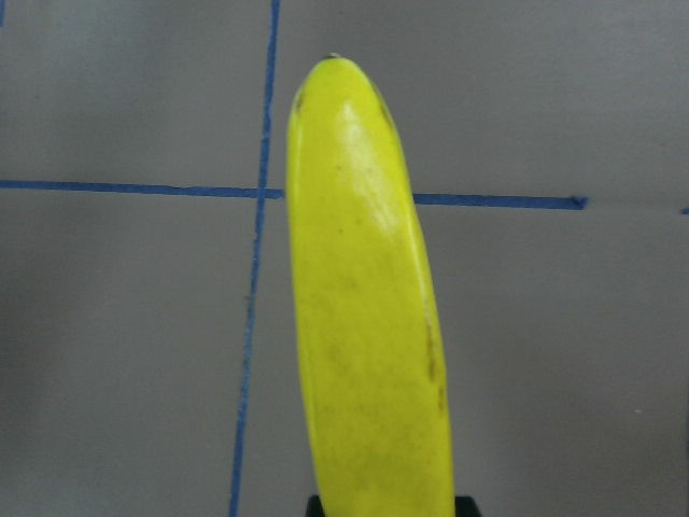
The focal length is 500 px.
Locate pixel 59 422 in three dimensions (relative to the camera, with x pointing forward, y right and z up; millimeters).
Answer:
(579, -334, -194)

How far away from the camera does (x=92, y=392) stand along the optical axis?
56.8cm

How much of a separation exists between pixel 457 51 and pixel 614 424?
0.35 m

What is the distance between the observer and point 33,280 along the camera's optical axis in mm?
604

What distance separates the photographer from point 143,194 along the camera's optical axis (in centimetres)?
56.2

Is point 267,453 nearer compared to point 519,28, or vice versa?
point 519,28

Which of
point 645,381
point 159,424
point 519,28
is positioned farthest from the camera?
point 159,424

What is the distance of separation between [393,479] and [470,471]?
35.4 centimetres

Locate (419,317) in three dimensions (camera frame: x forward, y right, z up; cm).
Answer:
(12.8, 1.9, -1.5)

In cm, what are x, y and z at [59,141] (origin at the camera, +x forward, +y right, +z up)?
(60.4, -34.8, 14.0)

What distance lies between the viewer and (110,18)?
591mm

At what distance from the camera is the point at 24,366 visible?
0.60 m

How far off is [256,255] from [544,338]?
28.6 centimetres

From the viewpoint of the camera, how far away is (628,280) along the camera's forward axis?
1.348 ft

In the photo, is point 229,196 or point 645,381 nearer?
point 645,381

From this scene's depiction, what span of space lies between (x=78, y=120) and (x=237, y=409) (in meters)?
0.39

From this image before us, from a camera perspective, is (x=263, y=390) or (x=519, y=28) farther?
(x=263, y=390)

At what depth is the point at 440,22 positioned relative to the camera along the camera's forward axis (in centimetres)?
47.1

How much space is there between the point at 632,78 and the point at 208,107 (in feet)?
1.35

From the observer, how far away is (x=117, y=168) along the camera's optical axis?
1.887ft

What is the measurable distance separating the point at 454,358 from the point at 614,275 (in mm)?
151

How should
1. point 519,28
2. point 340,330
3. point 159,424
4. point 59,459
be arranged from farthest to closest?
point 59,459
point 159,424
point 519,28
point 340,330

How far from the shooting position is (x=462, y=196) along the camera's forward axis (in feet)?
1.50
